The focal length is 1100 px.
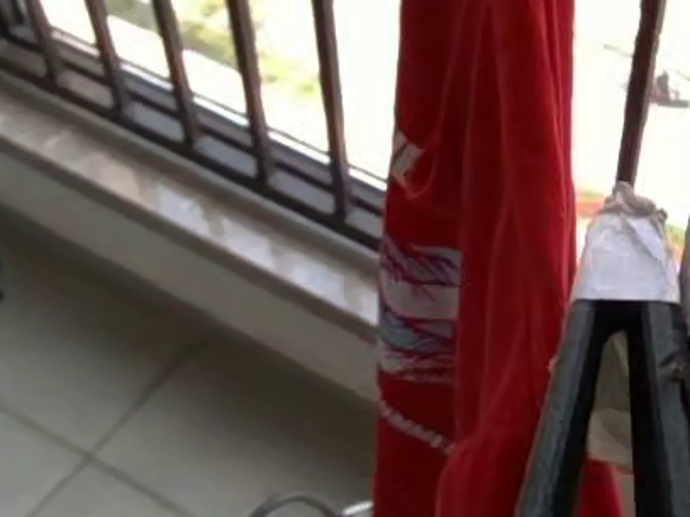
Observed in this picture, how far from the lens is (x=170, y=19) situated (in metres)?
1.57

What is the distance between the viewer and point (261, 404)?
1657 mm

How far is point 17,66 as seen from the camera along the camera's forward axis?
5.886ft

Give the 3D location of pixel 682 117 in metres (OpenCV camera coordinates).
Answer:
(0.352, -0.149, 1.114)

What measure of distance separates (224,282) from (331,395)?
224mm

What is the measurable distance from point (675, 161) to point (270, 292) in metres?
0.61

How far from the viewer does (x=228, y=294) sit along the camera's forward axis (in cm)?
164.1

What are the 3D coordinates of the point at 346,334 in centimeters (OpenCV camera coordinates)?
(0.6, 10.5, 152.4)

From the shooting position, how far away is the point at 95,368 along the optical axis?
5.733 ft

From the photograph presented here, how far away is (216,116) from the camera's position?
5.431 feet

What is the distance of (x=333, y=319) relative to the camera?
1.47 metres

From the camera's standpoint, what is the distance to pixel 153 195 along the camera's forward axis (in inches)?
64.56

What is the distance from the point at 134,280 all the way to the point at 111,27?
1.324 ft

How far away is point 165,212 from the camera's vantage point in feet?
5.28

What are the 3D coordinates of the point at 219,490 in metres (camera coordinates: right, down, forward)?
(-0.166, 0.321, 1.571)
